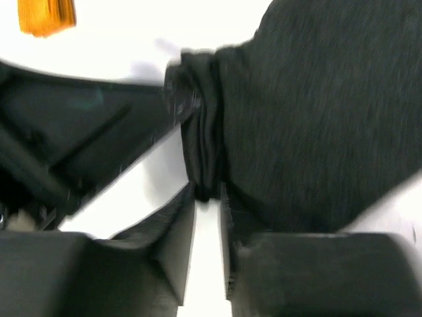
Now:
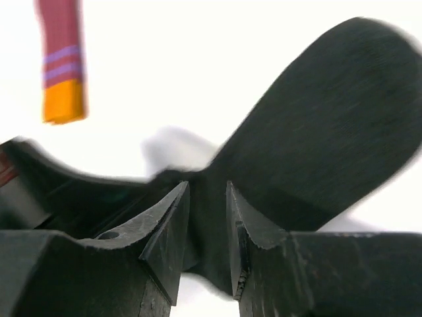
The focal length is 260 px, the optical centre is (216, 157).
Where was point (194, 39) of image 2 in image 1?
out of view
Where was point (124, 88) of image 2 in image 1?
out of view
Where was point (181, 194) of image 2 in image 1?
on the gripper
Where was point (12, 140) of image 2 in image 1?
out of view
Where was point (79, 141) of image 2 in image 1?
[68, 59]
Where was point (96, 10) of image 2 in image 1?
out of view
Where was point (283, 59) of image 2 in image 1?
out of view
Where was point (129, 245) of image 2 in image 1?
on the gripper
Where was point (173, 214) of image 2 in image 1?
on the gripper
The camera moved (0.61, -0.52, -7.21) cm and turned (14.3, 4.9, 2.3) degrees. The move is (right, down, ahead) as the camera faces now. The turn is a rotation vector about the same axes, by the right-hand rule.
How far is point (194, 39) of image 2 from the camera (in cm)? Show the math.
In image 1: out of view, so can't triangulate
Depth ~ 21.4 cm
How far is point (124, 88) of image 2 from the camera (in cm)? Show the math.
In image 1: out of view, so can't triangulate
Depth ~ 26.2 cm
